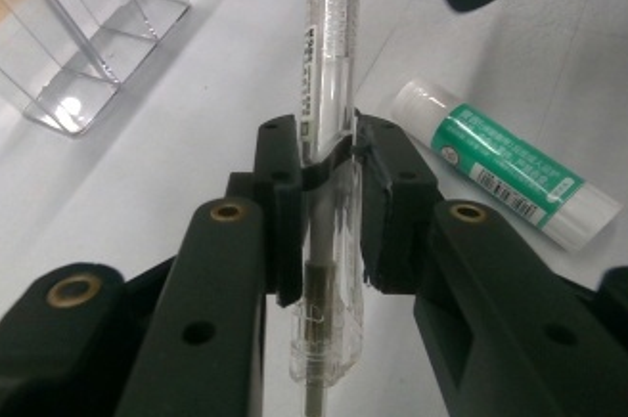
Work out how long the glue stick is. Measure in m.
0.096 metres

I'm wondering whether the glue stick is less wide than 0.04 metres.
Yes

How far is the glue stick from me, looking through this camera? Measure in m.
0.158 metres

